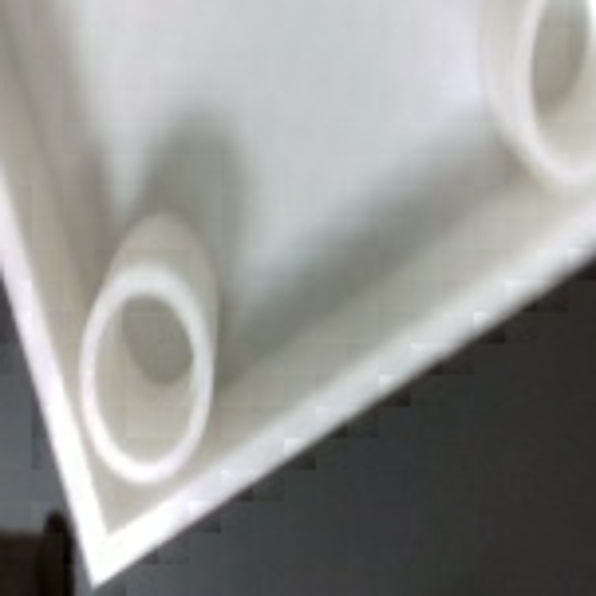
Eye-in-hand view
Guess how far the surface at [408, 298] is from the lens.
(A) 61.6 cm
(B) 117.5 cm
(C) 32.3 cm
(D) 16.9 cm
D
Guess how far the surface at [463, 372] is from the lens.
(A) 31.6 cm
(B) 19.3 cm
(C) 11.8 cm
B
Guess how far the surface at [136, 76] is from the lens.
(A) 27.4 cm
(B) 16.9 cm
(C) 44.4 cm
B
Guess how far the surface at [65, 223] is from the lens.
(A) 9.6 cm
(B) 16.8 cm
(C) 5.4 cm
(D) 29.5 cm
B
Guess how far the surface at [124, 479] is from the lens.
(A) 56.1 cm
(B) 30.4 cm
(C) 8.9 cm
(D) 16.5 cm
D
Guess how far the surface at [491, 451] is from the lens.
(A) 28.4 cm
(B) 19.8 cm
B
